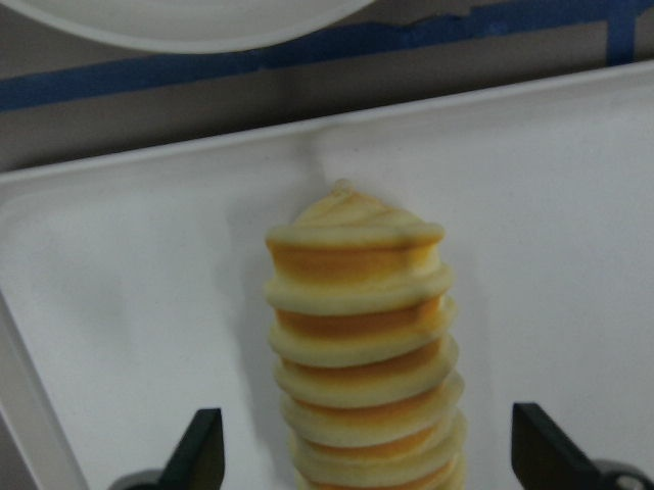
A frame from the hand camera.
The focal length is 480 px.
(1) Robot, how far forward along the tool axis is the white tray at pixel (135, 264) from your fingertips?
Solution: Approximately 2.2 cm.
(2) For the fingers to point straight at the white tray at pixel (135, 264), how much horizontal and vertical travel is needed?
Solution: Left: 8.4 cm, up: 4.8 cm.
